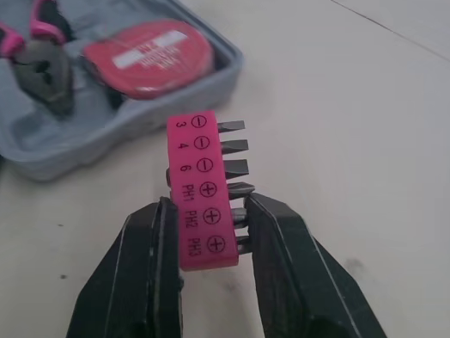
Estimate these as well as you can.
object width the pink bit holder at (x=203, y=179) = 17 mm
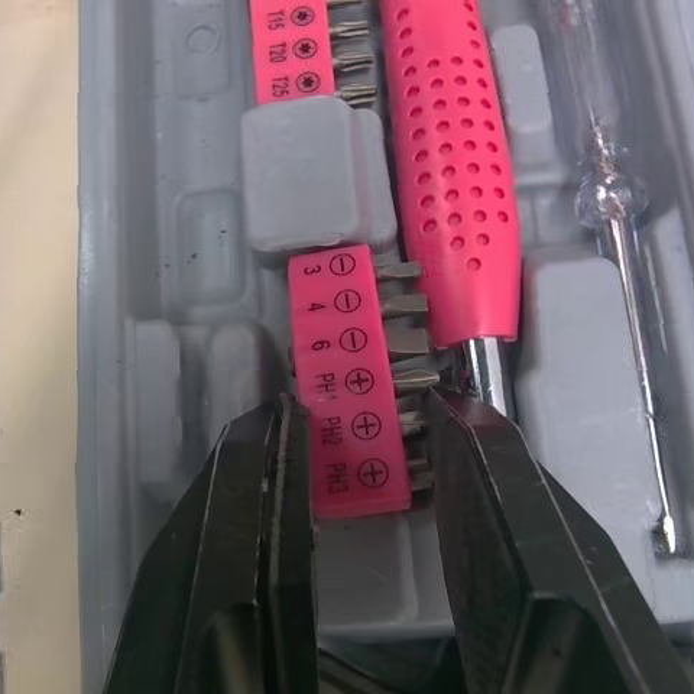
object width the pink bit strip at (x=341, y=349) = 16 mm
